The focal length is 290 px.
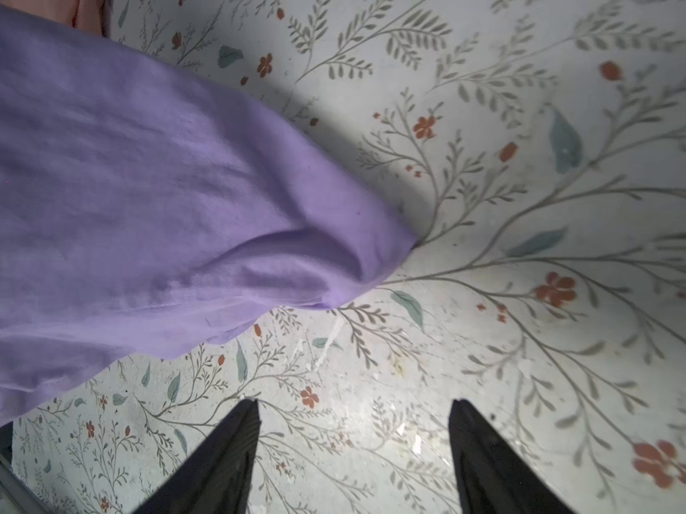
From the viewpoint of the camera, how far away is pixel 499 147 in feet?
0.48

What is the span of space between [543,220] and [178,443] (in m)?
0.34

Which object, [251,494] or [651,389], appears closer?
[651,389]

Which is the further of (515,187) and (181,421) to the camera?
(181,421)

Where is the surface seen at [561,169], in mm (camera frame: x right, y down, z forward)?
(105, -39, 133)

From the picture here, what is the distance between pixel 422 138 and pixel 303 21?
0.422ft

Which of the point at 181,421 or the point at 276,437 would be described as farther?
the point at 181,421

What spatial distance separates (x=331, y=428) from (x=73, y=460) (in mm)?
394

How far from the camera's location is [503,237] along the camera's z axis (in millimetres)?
145

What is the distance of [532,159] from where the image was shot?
0.456 ft

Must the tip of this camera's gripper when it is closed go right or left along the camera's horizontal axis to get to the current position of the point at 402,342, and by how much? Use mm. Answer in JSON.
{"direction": "right", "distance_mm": 32}

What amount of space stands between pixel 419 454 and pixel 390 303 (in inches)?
3.24

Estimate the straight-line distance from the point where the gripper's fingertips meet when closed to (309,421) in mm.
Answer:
126

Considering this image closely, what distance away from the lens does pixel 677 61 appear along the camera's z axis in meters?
0.11

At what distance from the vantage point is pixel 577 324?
5.12 inches

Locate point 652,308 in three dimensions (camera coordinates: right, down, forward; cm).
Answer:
(13.2, 2.0, 11.7)

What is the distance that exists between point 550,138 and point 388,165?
8.4cm

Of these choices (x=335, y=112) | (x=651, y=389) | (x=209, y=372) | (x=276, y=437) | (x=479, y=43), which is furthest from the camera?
(x=209, y=372)

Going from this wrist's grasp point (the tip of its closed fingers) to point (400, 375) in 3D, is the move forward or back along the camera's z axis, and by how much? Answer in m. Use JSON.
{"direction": "forward", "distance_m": 0.077}

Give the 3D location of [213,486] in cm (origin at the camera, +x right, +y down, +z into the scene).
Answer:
(-3.0, 5.0, 6.9)

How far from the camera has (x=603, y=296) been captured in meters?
0.12

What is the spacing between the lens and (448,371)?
15.8 cm

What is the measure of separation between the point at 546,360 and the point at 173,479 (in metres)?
0.15

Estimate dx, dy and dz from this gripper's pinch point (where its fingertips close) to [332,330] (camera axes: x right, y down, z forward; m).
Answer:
(-0.010, -0.003, 0.100)

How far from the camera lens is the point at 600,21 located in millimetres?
125

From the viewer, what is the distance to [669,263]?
115 millimetres

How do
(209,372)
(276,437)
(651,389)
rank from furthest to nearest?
(209,372), (276,437), (651,389)
